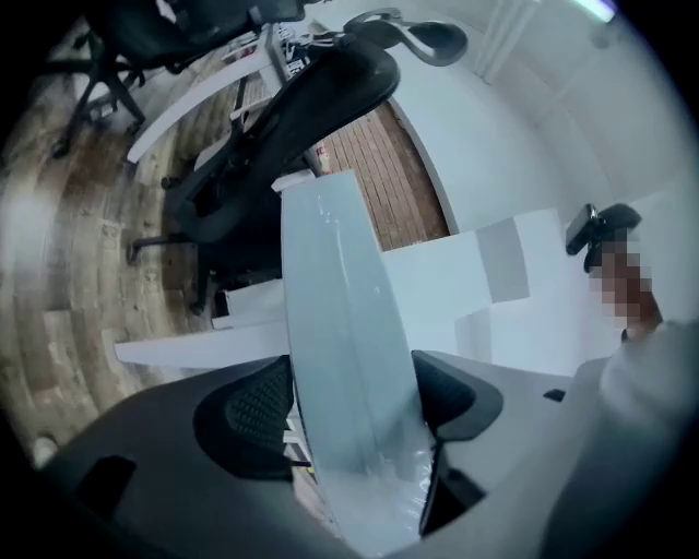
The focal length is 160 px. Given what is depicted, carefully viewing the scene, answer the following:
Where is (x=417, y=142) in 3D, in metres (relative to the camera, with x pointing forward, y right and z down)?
(0.893, 0.444, -0.916)

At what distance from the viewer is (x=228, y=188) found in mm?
342

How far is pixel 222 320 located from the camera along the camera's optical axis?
76.8 cm

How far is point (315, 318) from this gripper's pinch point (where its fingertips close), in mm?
50

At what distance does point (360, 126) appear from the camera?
101.2 cm

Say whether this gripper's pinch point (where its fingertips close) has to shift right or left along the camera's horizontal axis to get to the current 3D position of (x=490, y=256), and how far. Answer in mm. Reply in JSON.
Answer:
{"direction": "right", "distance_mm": 723}

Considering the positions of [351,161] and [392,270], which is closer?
[392,270]

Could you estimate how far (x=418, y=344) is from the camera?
93.2 centimetres

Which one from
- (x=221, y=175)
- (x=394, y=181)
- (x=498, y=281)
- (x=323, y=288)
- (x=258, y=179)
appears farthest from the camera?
(x=394, y=181)

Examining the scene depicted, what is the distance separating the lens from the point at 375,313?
3.23 inches

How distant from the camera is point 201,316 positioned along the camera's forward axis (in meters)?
0.677

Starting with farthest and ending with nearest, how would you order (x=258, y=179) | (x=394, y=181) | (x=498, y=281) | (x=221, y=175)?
(x=394, y=181) > (x=498, y=281) > (x=221, y=175) > (x=258, y=179)

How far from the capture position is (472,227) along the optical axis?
815 mm

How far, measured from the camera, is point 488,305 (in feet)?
2.432

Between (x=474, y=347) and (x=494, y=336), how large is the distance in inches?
7.83

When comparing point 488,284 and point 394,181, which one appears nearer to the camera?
point 488,284

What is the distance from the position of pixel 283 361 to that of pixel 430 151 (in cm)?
125.8

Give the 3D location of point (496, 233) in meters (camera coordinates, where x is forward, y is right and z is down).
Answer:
(0.676, 0.742, -0.227)

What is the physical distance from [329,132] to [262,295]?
2.722 feet

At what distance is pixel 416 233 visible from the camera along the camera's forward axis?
0.967 meters

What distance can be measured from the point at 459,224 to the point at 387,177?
550 mm

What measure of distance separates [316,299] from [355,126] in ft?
4.938

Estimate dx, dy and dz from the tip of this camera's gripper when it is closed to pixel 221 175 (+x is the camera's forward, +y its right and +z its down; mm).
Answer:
(222, -361, -328)

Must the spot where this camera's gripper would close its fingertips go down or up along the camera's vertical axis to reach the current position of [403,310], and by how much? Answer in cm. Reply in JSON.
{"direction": "down", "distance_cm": 10.8}

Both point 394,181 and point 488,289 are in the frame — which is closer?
point 488,289

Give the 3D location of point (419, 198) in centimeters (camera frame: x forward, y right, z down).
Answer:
(97.3, 44.1, -51.6)

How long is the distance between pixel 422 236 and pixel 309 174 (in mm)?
821
